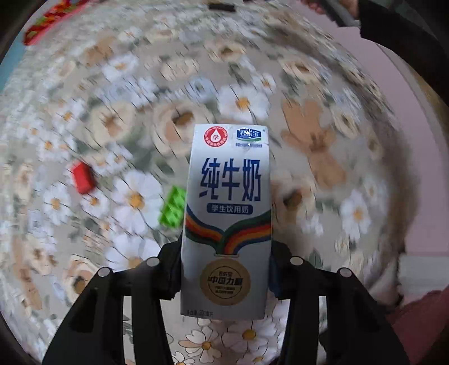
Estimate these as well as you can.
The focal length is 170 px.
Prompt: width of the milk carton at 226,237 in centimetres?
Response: 4.7 cm

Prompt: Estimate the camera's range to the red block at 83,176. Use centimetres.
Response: 16.1 cm

